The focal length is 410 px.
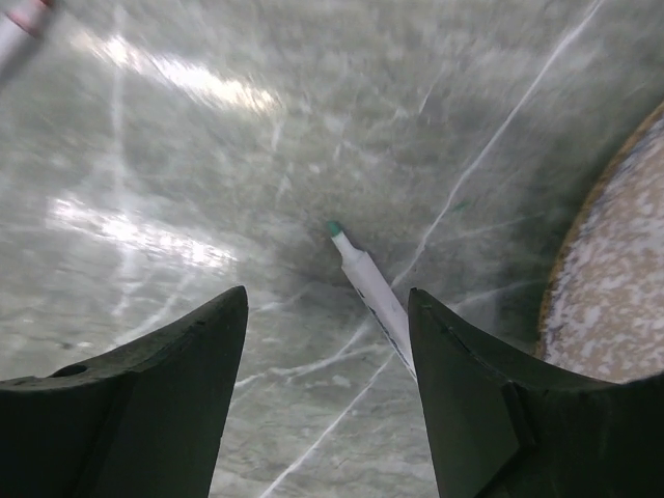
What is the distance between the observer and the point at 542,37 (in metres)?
0.150

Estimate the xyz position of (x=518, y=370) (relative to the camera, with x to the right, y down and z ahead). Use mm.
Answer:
(33, 23, 75)

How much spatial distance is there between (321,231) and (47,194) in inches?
4.59

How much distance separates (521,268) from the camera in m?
0.176

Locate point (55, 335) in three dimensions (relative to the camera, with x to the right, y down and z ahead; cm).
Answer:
(-13.3, 4.1, 18.9)

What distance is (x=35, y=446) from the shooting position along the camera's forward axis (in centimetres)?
5.2

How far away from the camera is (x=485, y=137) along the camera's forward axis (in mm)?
161

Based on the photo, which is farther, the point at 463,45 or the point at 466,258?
the point at 466,258

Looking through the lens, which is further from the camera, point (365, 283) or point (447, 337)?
point (365, 283)

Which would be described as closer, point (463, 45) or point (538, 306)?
point (463, 45)

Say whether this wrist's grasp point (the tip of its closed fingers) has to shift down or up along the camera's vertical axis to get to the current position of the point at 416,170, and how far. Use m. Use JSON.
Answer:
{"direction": "up", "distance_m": 0.049}

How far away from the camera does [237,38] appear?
0.153 m

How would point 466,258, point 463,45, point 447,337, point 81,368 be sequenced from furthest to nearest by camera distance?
point 466,258 → point 463,45 → point 447,337 → point 81,368

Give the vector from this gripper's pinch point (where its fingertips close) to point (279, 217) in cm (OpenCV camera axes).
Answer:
(-2.0, -3.1, 2.2)

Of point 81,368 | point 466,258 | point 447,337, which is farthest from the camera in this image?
point 466,258

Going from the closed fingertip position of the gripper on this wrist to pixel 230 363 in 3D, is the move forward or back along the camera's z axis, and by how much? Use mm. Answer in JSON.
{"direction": "back", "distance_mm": 21}

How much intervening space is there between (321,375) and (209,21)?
6.12 inches

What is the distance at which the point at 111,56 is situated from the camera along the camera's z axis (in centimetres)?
15.5

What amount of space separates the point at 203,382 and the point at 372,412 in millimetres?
115

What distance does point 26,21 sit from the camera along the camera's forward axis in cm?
15.0

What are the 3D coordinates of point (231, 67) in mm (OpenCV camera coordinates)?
(-42, -69, 155)

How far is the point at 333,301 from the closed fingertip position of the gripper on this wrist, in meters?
0.033

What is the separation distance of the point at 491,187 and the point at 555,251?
4.1cm

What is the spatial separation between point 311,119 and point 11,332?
171mm

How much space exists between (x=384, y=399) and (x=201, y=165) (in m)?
0.135

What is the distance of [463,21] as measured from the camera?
0.491 ft

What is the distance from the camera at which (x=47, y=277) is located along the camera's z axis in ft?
0.592
